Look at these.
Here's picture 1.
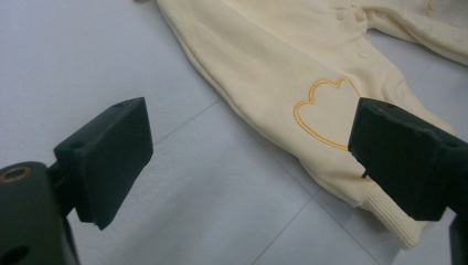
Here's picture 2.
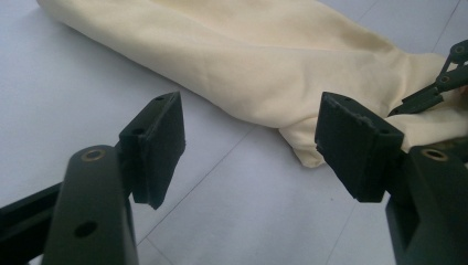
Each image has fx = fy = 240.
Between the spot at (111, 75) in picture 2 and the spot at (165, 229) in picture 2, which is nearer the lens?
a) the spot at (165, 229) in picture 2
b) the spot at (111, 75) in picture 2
a

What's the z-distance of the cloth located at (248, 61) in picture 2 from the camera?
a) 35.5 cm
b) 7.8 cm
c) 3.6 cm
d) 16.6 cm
d

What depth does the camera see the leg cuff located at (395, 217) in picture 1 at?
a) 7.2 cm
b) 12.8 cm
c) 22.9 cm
b

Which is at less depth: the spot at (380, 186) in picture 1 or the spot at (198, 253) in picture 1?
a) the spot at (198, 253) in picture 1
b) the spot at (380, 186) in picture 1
b

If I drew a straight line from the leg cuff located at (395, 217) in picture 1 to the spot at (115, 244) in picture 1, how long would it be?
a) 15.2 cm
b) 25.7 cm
a

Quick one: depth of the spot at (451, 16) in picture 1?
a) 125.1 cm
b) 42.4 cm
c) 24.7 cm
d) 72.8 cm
c

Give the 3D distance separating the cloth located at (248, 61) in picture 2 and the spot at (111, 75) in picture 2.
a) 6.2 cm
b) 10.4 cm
b

